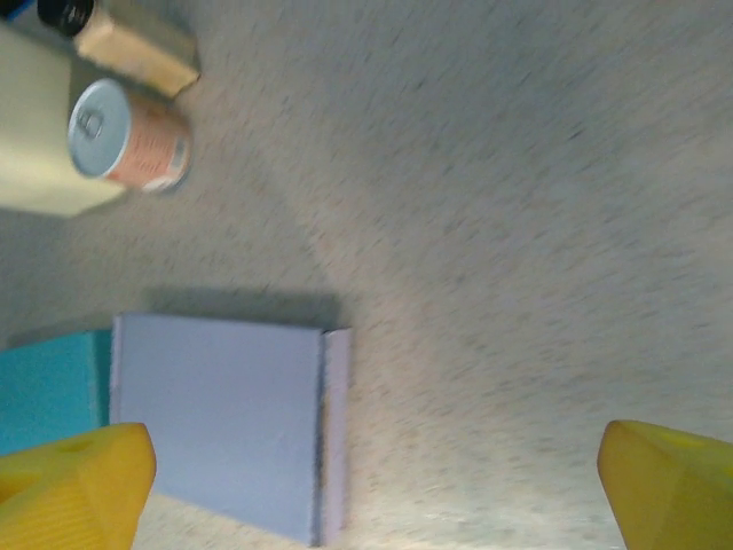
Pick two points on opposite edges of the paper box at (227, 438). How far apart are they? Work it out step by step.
Actual size: about 13.0 cm
Edge pixels: (222, 513), (237, 320)
Size in pixels = sqrt((237 - 222)^2 + (513 - 320)^2) = 194 px
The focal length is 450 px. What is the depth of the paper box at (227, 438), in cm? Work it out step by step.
Depth = focal length * actual size / size in pixels = 450 * 13.0 / 194 = 30.2 cm
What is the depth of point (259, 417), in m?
0.289
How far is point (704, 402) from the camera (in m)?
0.212
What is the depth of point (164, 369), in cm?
33.4
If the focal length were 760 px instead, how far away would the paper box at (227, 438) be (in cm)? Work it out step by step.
Depth = focal length * actual size / size in pixels = 760 * 13.0 / 194 = 50.9 cm
